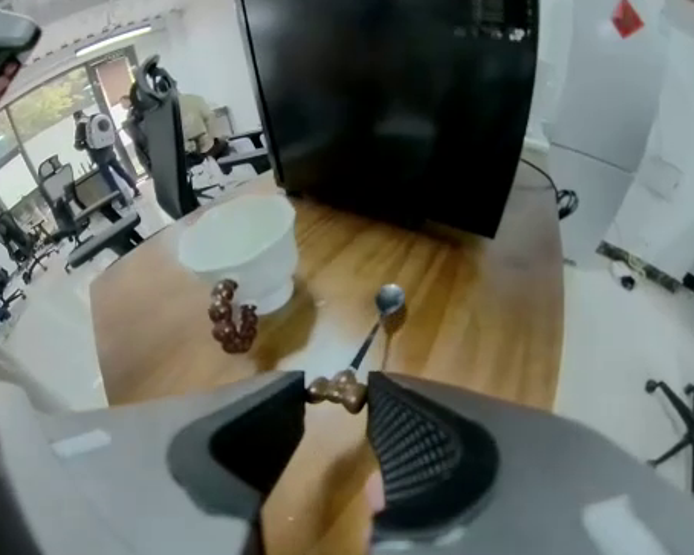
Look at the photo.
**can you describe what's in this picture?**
a gripper reaches over a wooden table with a white cup and a spoon on it, in front of a big black box-shaped object, with office chairs and people in the background.

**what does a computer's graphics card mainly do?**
renders images for the display

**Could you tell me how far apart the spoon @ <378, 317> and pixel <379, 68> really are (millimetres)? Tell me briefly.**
As the crow flies, the spoon @ <378, 317> to pixel <379, 68> is 244 mm.

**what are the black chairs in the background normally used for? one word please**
sitting

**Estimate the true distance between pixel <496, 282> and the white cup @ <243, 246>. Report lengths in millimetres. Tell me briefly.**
The direct distance between pixel <496, 282> and the white cup @ <243, 246> works out to 271 mm.

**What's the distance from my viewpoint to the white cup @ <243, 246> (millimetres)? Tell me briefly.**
From the lens, the white cup @ <243, 246> is about 230 mm away.

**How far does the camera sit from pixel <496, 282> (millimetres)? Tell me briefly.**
Looking through the camera, pixel <496, 282> is about 221 mm away.

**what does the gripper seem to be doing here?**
it seems to be picking up or moving a spoon by its brown beaded handle.

